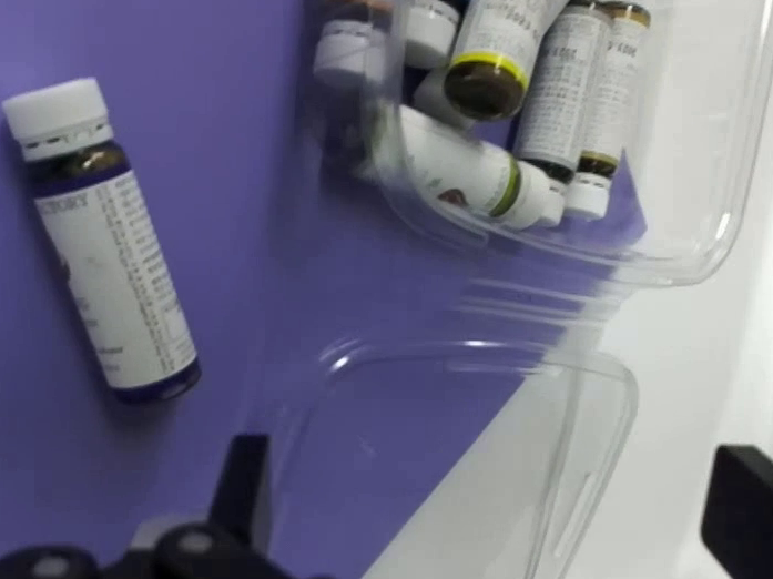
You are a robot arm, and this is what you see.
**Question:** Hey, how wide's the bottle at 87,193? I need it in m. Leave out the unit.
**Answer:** 0.02

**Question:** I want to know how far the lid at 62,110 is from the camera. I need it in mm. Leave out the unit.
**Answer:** 183

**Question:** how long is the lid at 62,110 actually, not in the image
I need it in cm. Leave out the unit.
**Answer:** 2

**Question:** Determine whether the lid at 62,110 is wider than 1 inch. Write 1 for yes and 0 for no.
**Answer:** 0

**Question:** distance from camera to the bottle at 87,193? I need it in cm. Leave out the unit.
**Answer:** 19

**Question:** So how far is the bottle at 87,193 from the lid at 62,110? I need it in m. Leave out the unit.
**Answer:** 0.02

